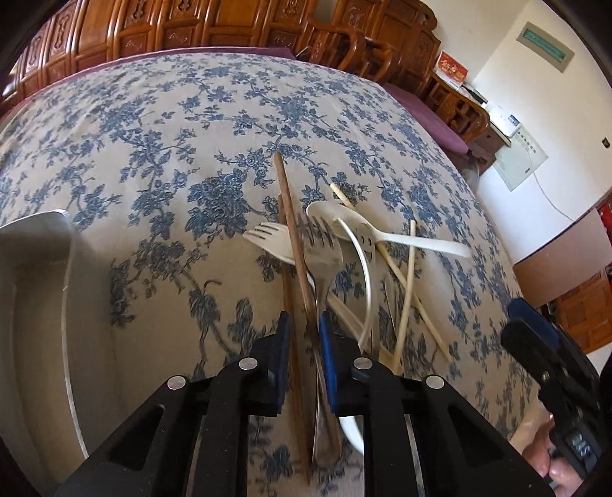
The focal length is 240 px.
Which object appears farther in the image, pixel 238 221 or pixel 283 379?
pixel 238 221

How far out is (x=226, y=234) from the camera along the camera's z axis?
0.157 meters

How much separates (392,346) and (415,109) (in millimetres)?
1028

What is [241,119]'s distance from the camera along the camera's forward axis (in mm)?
223

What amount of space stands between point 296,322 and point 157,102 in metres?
0.311

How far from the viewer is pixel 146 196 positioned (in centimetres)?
14.9

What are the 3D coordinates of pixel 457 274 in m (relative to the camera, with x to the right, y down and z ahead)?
(0.168, 0.016, 0.221)

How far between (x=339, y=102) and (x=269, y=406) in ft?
1.367

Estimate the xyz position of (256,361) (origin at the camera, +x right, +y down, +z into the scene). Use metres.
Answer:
(-0.018, 0.036, 0.077)

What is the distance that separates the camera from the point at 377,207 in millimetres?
222

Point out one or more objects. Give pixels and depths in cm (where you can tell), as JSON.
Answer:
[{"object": "brown chopstick", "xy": [287, 214]}, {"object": "floral tablecloth", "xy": [172, 153], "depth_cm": 17.5}, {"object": "grey tray", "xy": [38, 287]}, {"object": "metal fork", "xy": [321, 256], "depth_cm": 15.3}, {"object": "white plastic fork", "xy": [268, 237], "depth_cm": 15.1}]

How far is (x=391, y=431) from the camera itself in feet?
0.152

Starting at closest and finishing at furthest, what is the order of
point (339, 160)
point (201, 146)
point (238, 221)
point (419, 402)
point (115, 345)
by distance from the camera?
point (419, 402), point (115, 345), point (238, 221), point (201, 146), point (339, 160)

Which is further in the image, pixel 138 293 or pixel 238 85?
pixel 238 85

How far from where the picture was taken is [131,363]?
0.325 ft

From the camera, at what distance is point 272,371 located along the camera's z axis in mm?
75

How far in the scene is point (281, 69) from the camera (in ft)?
1.146

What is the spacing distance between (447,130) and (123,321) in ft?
4.049
